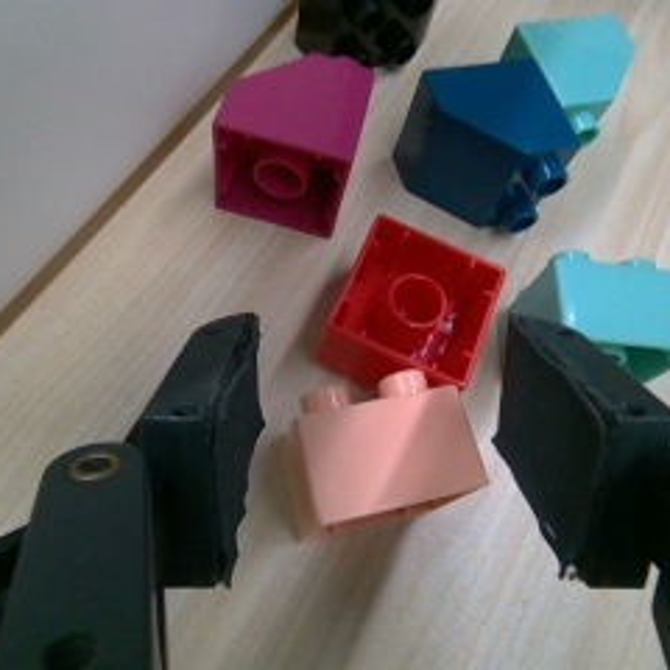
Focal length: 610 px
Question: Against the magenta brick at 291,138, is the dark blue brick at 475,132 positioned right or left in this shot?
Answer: right

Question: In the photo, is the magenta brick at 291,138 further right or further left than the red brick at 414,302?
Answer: left

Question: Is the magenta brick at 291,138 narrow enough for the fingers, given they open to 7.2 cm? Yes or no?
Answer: yes

